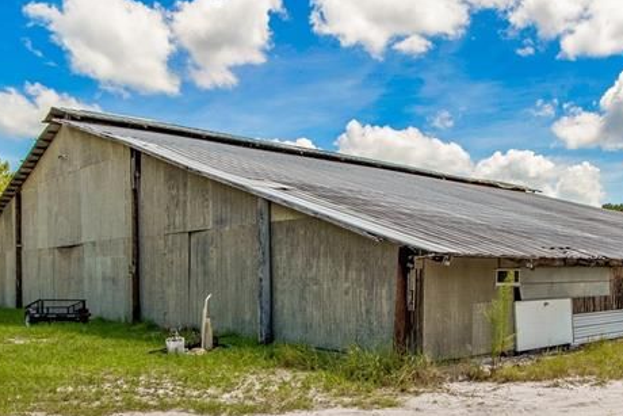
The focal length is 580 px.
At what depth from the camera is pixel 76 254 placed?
63.7 feet

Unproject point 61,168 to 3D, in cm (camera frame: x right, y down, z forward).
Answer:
(-792, -108, 2020)

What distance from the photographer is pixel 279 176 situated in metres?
15.1

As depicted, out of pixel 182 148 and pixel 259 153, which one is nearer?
pixel 182 148

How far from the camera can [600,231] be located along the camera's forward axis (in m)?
16.3

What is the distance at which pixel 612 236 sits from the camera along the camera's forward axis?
50.5 feet

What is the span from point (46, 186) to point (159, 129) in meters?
4.20

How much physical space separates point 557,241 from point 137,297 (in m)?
11.0

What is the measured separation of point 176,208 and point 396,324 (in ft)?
24.8

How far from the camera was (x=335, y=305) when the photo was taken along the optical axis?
10.5 meters

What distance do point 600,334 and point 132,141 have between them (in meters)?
12.6

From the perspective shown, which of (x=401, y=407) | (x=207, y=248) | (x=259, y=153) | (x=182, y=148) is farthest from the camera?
(x=259, y=153)

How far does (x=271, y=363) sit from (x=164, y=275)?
6.18 meters

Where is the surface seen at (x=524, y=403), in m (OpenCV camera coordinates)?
(2.83, 2.58, 7.05)

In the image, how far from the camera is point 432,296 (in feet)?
31.1

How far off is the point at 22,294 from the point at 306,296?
15.8 metres

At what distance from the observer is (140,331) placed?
14.4 m

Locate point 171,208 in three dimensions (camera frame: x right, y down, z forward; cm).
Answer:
(-340, 12, 1513)

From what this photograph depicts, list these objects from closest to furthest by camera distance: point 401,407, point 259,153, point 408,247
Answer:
point 401,407
point 408,247
point 259,153

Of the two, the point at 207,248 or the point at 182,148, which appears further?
the point at 182,148

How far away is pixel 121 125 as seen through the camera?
67.4ft

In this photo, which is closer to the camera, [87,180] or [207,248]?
[207,248]

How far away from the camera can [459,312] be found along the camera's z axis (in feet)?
32.2
